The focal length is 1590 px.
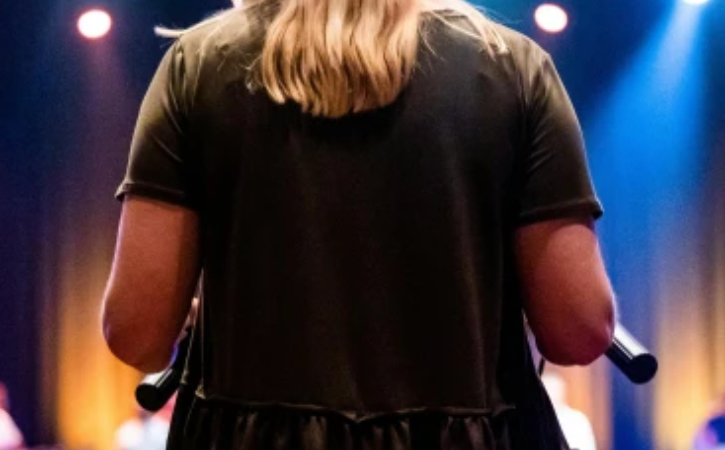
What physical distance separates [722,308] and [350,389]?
540 inches

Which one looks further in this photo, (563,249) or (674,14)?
(674,14)

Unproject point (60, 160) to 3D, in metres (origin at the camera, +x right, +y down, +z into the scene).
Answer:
(-2.76, -0.59, 14.55)

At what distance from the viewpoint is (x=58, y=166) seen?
47.7 ft

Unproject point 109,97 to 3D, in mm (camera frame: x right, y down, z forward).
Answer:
(-2313, -1167, 14526)

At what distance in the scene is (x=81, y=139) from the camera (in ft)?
47.7

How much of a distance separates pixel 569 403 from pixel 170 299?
44.0 ft

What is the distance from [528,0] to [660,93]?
5.10ft

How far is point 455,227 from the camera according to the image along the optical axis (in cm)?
156

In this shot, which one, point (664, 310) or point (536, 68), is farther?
point (664, 310)

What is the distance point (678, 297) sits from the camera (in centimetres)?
1478

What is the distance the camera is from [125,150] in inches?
566

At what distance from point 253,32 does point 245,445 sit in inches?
16.4

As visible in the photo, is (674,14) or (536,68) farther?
(674,14)

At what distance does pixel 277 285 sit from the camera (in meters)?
1.57

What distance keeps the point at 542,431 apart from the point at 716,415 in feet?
39.6

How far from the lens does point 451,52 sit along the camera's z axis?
5.23 ft

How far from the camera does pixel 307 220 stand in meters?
1.56

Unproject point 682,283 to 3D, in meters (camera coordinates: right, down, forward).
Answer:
(2.99, 0.54, 14.79)

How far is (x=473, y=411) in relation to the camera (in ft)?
5.11

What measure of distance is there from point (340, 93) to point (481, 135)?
0.15 meters
